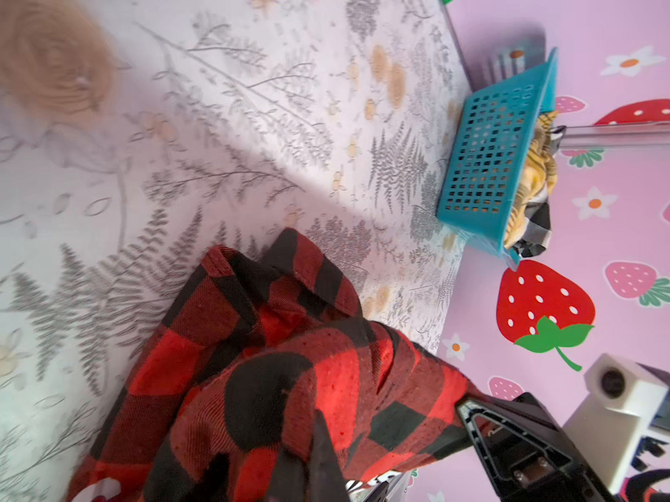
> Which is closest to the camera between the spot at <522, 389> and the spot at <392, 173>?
the spot at <392, 173>
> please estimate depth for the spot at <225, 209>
around 17.7 centimetres
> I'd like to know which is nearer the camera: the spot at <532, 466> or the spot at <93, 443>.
the spot at <93, 443>
